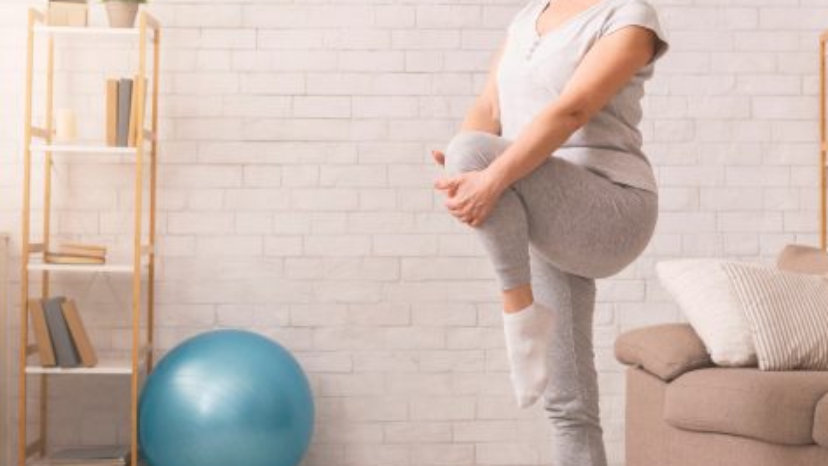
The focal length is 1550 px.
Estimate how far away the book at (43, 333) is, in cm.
493.8
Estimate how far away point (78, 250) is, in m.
4.984
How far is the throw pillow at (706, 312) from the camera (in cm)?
428.1
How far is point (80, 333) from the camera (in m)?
4.977
